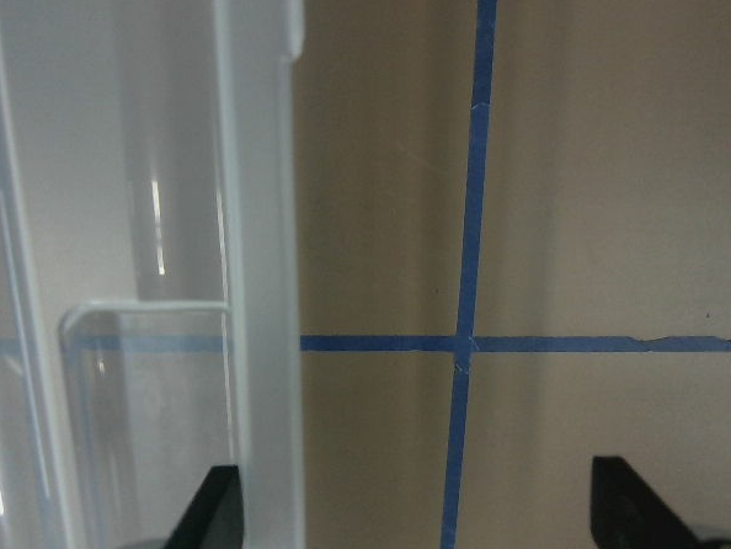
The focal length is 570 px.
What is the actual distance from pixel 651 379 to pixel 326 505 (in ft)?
0.72

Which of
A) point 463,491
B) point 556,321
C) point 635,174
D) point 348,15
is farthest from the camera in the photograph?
point 463,491

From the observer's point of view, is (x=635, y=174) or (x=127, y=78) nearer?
(x=127, y=78)

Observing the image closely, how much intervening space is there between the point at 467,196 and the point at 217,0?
0.537 feet

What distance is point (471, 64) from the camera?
0.972ft

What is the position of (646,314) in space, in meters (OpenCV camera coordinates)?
(0.170, 0.024, 0.340)

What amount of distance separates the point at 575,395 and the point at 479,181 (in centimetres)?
14.9

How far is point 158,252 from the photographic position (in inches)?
12.36

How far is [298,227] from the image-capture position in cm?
31.5

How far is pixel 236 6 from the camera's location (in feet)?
0.93

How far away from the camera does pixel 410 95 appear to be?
29.9cm

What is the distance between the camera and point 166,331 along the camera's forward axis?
1.070ft

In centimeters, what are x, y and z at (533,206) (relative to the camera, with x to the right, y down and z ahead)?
(9.5, -3.9, 31.9)

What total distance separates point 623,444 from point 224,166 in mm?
299

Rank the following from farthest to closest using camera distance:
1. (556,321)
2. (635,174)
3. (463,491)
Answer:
1. (463,491)
2. (556,321)
3. (635,174)

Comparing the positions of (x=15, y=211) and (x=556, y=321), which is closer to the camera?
(x=15, y=211)

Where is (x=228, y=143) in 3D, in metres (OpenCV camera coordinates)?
(-0.072, -0.069, 0.301)

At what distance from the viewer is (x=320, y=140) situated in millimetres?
303

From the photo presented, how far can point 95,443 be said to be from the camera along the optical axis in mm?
342

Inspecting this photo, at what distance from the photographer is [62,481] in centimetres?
34.7

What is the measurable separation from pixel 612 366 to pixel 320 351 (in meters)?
0.18

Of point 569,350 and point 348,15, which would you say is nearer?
point 348,15

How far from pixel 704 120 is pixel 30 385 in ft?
1.34
